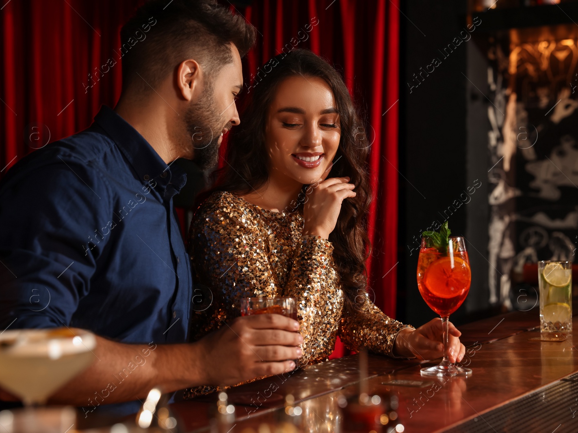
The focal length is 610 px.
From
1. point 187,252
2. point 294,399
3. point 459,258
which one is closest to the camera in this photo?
point 294,399

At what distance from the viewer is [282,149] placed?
190cm

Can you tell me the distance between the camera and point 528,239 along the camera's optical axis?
13.3 ft

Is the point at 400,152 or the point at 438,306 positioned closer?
the point at 438,306

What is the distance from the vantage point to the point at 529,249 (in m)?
4.05

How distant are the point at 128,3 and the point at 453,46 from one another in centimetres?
191

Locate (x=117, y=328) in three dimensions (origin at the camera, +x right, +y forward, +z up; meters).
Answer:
(-0.37, 1.32, -0.24)

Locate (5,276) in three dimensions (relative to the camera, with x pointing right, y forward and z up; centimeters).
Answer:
(-49, 105, -10)

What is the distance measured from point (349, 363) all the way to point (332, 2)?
2.82m

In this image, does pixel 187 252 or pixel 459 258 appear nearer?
pixel 459 258

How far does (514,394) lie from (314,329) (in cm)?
65

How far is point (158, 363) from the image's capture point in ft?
3.80

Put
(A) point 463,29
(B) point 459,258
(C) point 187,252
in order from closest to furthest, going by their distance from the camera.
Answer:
(B) point 459,258, (C) point 187,252, (A) point 463,29

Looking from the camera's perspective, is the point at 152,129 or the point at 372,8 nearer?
the point at 152,129

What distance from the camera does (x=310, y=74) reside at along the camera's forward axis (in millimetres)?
1948

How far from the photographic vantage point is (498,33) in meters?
3.74

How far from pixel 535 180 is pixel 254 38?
281cm

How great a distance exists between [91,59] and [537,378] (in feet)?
9.83

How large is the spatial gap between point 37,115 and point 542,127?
3.09 m

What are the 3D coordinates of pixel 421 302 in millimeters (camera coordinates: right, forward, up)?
(777, 3584, -504)

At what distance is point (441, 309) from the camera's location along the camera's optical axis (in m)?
1.34

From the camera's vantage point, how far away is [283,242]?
6.23ft

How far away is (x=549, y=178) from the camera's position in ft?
13.1
